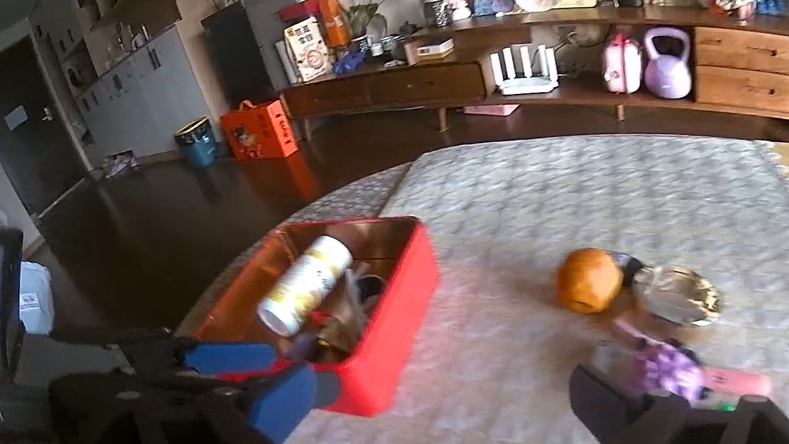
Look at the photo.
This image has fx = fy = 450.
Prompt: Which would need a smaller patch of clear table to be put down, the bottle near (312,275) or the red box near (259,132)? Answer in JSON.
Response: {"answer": "the bottle"}

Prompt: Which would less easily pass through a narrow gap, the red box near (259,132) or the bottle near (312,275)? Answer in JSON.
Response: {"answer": "the red box"}

